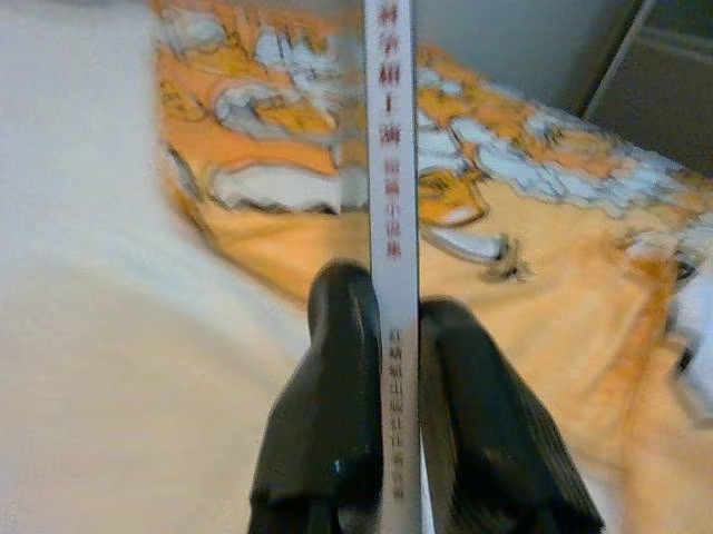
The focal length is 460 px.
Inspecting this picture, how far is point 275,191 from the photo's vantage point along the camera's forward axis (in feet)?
1.208

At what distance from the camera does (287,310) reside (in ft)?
0.928

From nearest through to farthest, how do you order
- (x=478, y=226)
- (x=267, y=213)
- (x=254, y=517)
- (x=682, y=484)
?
(x=254, y=517) → (x=682, y=484) → (x=267, y=213) → (x=478, y=226)

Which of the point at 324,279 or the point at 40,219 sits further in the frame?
the point at 40,219

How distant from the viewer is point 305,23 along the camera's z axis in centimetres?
91.0

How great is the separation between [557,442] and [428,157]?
491 mm

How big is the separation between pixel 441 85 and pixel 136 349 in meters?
0.762

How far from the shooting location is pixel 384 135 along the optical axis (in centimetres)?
8.3

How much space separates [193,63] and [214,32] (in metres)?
0.153

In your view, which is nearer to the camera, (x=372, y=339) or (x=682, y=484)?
(x=372, y=339)

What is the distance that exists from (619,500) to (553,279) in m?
0.146

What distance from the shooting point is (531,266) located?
1.107 ft

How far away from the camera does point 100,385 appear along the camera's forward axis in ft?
0.695

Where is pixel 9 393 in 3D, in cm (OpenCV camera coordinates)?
(-15.4, 5.6, 19.8)

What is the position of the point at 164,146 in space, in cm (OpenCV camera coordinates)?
(-17.2, -10.6, 39.7)

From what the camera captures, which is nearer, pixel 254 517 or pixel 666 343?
pixel 254 517

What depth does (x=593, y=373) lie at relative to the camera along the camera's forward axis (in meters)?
0.270

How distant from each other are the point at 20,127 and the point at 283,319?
0.964ft

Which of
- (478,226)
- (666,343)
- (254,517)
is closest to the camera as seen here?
(254,517)

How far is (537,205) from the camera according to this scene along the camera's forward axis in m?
0.498

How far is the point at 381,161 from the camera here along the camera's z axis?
3.31 inches

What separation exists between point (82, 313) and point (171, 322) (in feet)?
0.147

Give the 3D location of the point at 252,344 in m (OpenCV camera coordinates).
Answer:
(-0.060, 0.044, 0.254)
